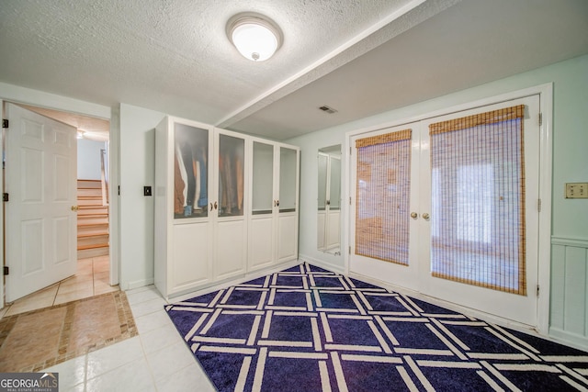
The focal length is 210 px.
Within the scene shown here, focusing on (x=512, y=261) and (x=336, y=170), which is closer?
(x=512, y=261)

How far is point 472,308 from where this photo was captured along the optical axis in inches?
83.0

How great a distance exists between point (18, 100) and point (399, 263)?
4671 millimetres

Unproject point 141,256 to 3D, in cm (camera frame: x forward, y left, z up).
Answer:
(266, 198, -78)

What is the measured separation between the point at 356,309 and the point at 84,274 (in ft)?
12.6

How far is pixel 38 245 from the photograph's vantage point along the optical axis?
8.24 ft

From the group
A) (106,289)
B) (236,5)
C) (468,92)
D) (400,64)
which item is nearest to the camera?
(236,5)

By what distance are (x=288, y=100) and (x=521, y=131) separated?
2.29m

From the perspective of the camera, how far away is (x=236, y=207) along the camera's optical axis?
2.90 m

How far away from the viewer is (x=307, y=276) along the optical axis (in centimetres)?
303

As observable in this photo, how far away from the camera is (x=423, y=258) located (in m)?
2.42

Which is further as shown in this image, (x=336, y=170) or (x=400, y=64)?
(x=336, y=170)

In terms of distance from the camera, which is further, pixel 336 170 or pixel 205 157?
pixel 336 170

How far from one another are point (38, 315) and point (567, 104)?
513cm

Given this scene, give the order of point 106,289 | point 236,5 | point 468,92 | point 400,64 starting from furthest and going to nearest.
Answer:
point 106,289, point 468,92, point 400,64, point 236,5

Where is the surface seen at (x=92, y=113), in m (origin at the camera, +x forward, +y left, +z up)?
(2.54, 2.49, 1.02)

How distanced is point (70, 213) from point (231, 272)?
252cm

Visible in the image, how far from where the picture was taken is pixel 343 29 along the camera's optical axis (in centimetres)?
141

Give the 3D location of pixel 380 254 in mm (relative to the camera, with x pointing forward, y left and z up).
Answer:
(2795, -1178, -798)

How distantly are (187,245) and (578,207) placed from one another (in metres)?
3.67

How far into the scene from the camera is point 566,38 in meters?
1.45

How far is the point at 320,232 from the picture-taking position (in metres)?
3.54

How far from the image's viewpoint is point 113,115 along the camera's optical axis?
2.69m
